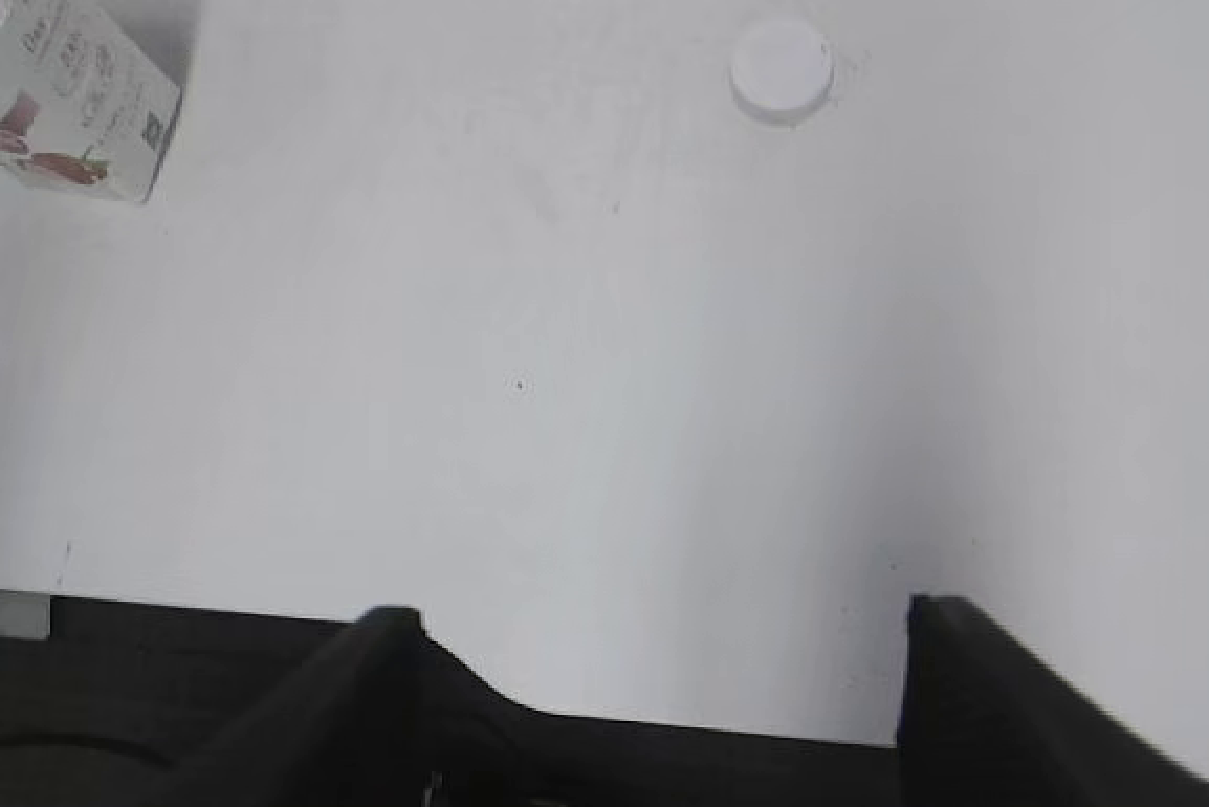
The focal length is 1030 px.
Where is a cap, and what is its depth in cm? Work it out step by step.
Position in the image: (782, 70)
Opposite edges: (730, 71), (834, 71)
Apparent size = 834 − 730 = 104 px
Physical size ≈ 4.0 cm
Depth = focal length × physical size ÷ apparent size = 1030 × 4.0 ÷ 104 = 39.6 cm
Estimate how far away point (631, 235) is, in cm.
39.6
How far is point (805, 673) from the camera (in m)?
0.359
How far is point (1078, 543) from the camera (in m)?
0.362
